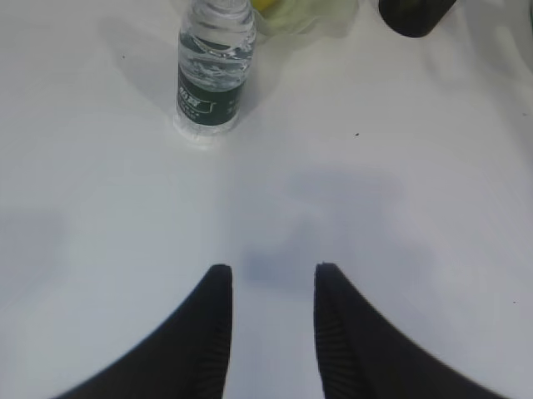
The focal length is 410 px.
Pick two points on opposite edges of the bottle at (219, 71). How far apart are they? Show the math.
Physical span ≈ 5.5 cm
Endpoints: (178, 69), (247, 73)
Span in the image = √((247 - 178)² + (73 - 69)²) = 69 px
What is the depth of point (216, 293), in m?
0.098
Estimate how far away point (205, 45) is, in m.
0.291
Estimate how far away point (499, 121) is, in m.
0.500
